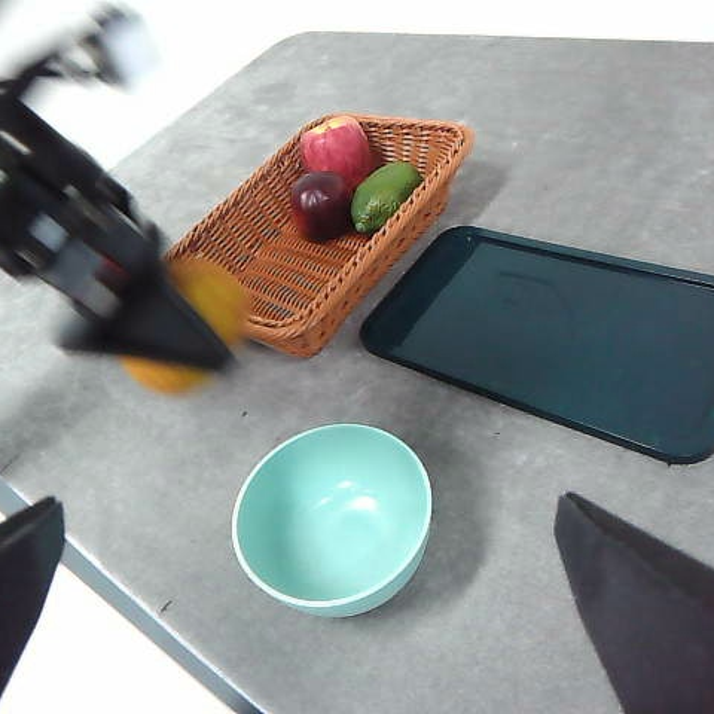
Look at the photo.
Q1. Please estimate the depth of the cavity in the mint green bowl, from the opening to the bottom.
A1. 5.3 centimeters

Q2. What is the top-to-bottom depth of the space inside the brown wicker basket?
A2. 5.3 centimeters

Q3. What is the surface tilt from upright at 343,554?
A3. 84°

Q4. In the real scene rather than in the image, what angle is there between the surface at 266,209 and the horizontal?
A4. 69°

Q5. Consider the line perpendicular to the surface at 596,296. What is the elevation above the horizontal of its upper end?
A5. 89°

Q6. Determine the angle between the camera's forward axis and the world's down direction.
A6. 45°

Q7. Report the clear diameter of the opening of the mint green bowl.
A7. 11.3 centimeters

